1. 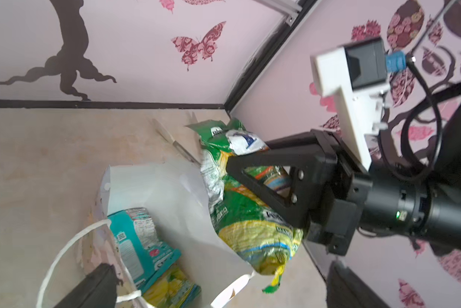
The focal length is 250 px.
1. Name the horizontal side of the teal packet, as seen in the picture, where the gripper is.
Right.
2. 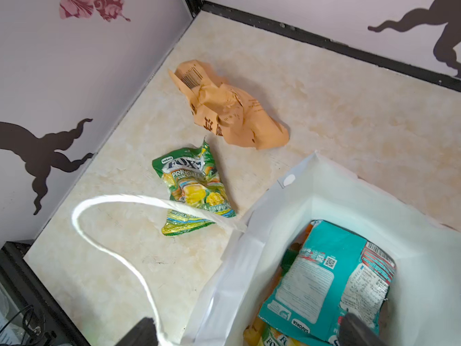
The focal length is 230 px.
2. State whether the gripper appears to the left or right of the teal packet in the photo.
Left.
